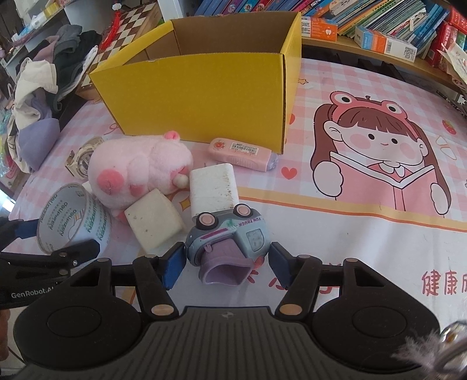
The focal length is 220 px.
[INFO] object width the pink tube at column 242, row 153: 2.6 cm
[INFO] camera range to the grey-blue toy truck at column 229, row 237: 13.0 cm
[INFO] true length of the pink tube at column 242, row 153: 7.5 cm
